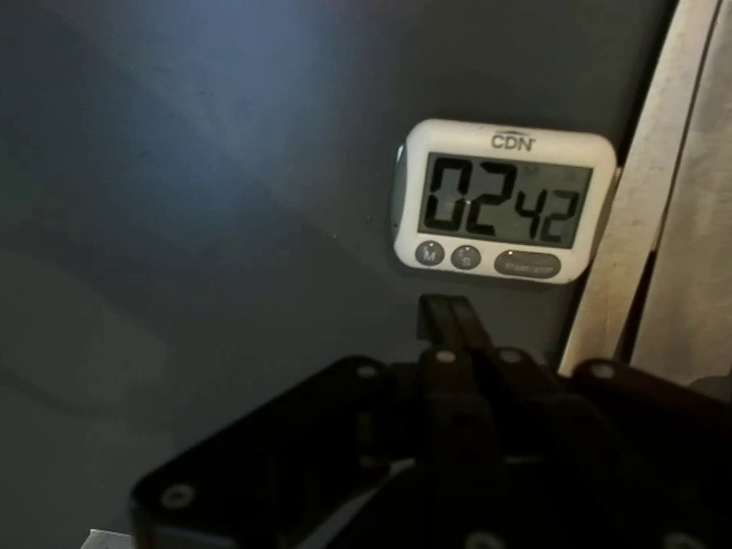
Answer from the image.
To drop the wide button seen at (518, 264) out of the shot soonest, which way should the camera pan, right or left?
left

Which way should the wide button seen at (518, 264) slide to get closer to the centre of the photo, right or left?
left

